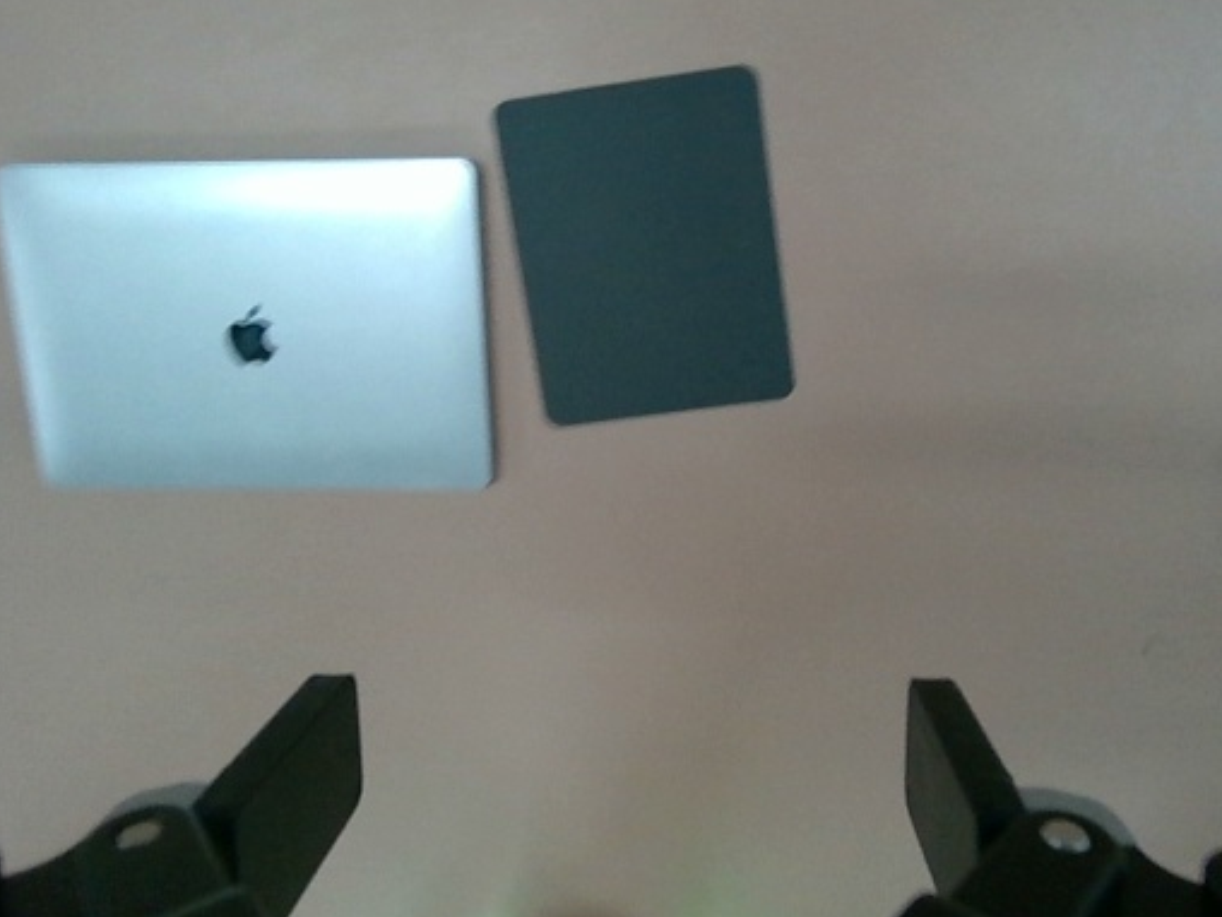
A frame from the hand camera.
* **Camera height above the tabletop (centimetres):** 59
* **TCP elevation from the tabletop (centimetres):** 44
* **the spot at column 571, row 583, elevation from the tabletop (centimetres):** 0
